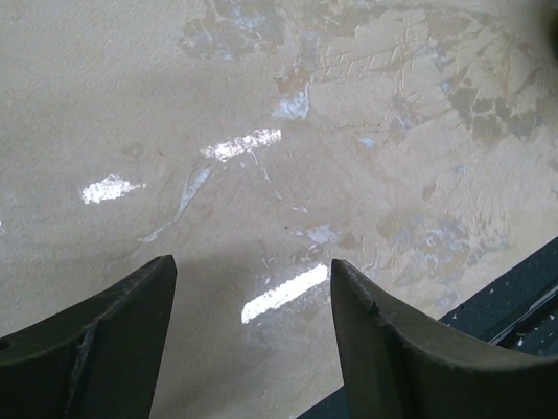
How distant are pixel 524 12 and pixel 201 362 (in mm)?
330

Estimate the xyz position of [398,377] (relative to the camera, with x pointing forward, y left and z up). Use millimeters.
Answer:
(75, -22, -31)

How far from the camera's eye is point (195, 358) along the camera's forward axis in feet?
0.584

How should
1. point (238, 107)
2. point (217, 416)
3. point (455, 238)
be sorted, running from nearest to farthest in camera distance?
point (217, 416) < point (238, 107) < point (455, 238)

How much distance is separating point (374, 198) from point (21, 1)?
191 millimetres

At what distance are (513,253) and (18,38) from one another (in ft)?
0.969

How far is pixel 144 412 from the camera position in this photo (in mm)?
116

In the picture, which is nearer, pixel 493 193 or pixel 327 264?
pixel 327 264

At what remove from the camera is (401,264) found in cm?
22.7

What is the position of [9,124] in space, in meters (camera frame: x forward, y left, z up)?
(0.162, 0.109, 0.034)

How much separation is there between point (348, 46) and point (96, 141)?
0.148 metres

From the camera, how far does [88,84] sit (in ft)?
0.577

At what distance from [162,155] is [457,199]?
0.577 feet

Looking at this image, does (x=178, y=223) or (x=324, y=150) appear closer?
(x=178, y=223)

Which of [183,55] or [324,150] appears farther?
[324,150]

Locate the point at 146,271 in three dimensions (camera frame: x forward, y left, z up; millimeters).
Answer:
(127, 41, -19)

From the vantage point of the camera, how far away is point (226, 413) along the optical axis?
0.180 meters

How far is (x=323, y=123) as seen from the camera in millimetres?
220

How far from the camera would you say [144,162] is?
0.181 m

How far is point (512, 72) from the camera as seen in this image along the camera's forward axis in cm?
28.7

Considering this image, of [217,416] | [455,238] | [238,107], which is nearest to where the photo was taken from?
[217,416]

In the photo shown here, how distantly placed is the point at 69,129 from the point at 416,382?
0.165 m

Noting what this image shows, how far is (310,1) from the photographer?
228 millimetres
